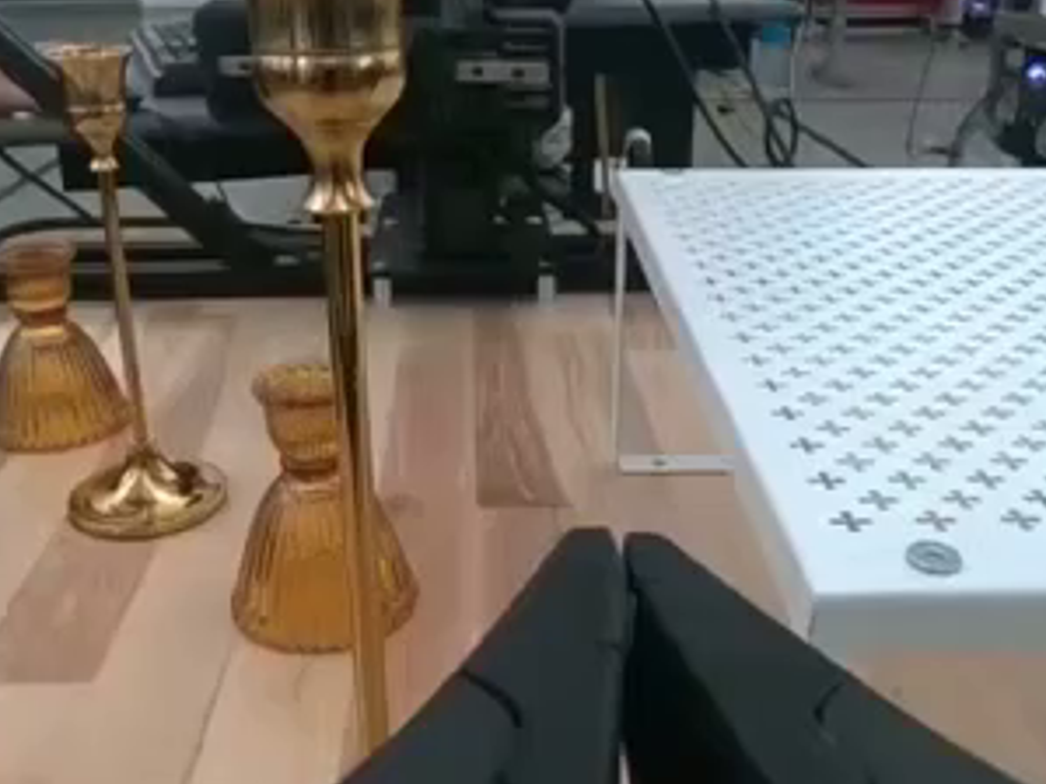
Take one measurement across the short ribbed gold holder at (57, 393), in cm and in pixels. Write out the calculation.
Physical size ~ 10.0 cm
Edge pixels: (57, 239), (57, 449)
Size in pixels = 449 - 239 = 210 px
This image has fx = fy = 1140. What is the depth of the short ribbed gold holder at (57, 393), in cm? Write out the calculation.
Depth = focal length * physical size / size in pixels = 1140 * 10.0 / 210 = 54.3 cm
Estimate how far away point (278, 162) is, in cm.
104.0
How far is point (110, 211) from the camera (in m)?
0.451
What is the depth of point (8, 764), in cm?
34.6
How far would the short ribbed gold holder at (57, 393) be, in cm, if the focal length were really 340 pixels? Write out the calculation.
Depth = focal length * physical size / size in pixels = 340 * 10.0 / 210 = 16.2 cm
